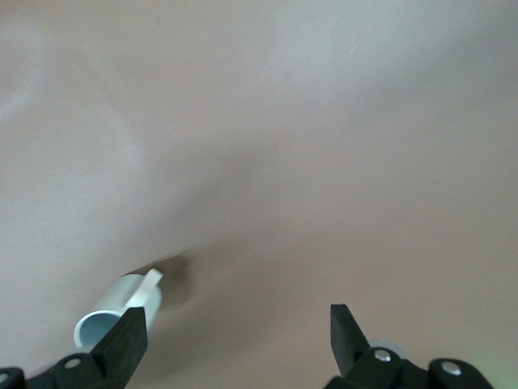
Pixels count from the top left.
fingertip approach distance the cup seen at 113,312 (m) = 0.20
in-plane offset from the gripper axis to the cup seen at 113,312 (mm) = 164 to the left and 104 down
